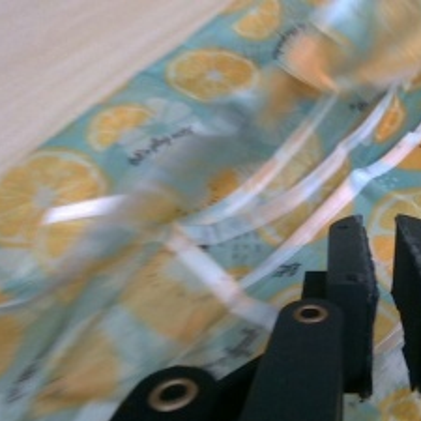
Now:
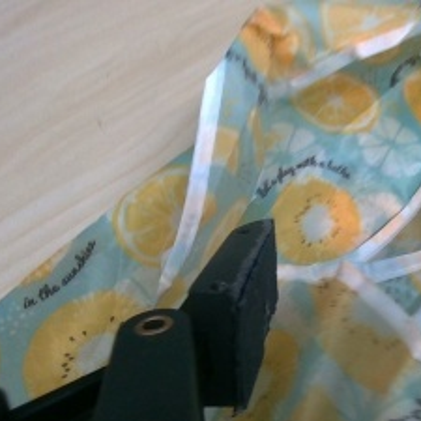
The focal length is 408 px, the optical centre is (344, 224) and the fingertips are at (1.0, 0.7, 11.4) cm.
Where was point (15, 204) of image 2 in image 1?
out of view
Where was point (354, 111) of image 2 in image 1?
[234, 83]
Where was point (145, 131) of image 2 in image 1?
[16, 124]
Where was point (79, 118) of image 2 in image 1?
out of view
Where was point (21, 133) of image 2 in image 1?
out of view
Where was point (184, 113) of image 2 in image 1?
[59, 105]
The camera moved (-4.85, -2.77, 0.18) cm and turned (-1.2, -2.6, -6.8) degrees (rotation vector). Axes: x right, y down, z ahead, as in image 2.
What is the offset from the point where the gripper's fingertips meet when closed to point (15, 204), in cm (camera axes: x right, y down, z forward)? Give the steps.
Same point in image 1: out of view, so can't triangulate
Depth ≈ 19.2 cm
Right of the camera ≈ -15.7 cm
Down from the camera ≈ -1.0 cm
From the fingertips = (right, down, depth) − fingertips = (-15.7, -1.0, 19.2) − (1.0, 0.7, 11.4) = (-16.7, -1.7, 7.8) cm
Between the fingers? no
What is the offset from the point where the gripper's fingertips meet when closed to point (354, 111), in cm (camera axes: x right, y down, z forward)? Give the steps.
Same point in image 1: (234, 83)
Lens distortion: small
Corrected for the turn = (234, 83) rotated by (1.2, 2.6, 6.8) degrees = (271, 64)
Shift in x = 271 − 354 = -83 px
Pixels from centre = 271 − 344 = -73 px
Depth = (focal length × move right − pixels from centre × move ahead) ÷ shift = (408 × (-4.85) − (-73) × 0.18) ÷ (-83) = (-1978.8 − (-13.14)) ÷ (-83) = -1965.66 ÷ (-83) = 23.7 cm
Right of the camera = (x − centre x) × depth ÷ focal length = (354 − 344) × 23.7 ÷ 408 = 0.6 cm
Down from the camera = (y − centre y) × depth ÷ focal length = (111 − 224) × 23.7 ÷ 408 = -6.6 cm
From the fingertips = (right, down, depth) − fingertips = (0.6, -6.6, 23.7) − (1.0, 0.7, 11.4) = (-0.4, -7.3, 12.3) cm
Between the fingers? no
